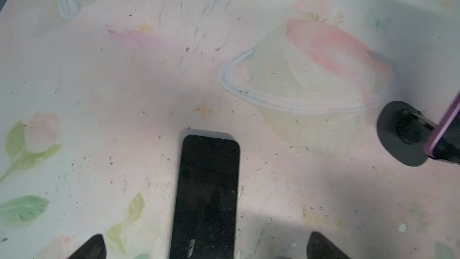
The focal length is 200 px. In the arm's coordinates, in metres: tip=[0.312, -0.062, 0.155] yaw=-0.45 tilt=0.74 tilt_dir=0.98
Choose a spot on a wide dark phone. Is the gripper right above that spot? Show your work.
Wide dark phone: pixel (205, 212)
Spot straight below the gripper: (185, 207)
Gap right in the picture ~ 0.022 m
Gap up in the picture ~ -0.006 m
Picture right, in the arm's axes = (cos(yaw), sin(yaw)) = (cos(-0.45), sin(-0.45)) = (0.900, -0.435)
Picture up, in the arm's axes = (-sin(yaw), cos(yaw)) = (0.435, 0.900)
Move = gap right * picture right + gap up * picture up = 0.022 * (0.900, -0.435) + (-0.006) * (0.435, 0.900) = (0.017, -0.015) m
Goal = tip + move = (0.312, -0.062) + (0.017, -0.015) = (0.329, -0.077) m
Distance to move = sqrt(0.017**2 + (-0.015)**2) = 0.023 m
Lined up (within 0.02 m)? 0.023 >= 0.02, so no
